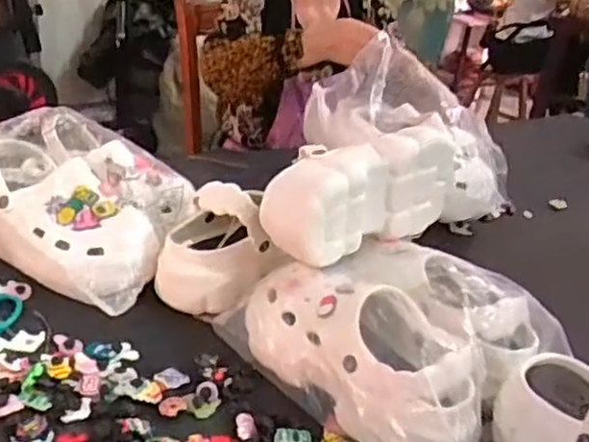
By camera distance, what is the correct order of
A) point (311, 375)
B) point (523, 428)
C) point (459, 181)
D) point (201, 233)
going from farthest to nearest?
point (459, 181)
point (201, 233)
point (311, 375)
point (523, 428)

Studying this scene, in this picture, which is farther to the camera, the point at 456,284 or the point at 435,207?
the point at 435,207

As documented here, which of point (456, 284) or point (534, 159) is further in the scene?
point (534, 159)

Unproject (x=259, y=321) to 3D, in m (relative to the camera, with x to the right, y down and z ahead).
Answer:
(-0.034, 0.099, 0.677)

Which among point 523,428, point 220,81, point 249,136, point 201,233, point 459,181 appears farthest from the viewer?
point 249,136

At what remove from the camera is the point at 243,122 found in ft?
4.82

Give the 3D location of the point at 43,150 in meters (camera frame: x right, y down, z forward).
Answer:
(-0.309, -0.087, 0.838)

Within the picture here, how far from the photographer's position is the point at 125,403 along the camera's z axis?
1.962ft

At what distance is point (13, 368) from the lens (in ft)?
2.02

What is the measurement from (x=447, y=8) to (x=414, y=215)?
1235mm

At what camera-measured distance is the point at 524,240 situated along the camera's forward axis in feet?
3.61

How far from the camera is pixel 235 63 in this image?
1226 millimetres

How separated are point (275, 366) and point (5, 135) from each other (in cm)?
43.0

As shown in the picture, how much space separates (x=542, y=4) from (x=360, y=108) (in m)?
1.98

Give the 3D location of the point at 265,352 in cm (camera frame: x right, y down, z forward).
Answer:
(-2.8, 12.5, 65.3)

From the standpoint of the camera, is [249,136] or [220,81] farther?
[249,136]

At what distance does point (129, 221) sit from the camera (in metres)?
0.75

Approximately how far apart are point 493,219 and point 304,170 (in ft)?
1.77

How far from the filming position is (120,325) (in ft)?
2.27

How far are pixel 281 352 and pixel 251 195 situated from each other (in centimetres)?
17.7

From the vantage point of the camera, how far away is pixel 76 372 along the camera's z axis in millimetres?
624

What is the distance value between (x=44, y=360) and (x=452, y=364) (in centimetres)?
36.8

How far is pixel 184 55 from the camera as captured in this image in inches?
63.38
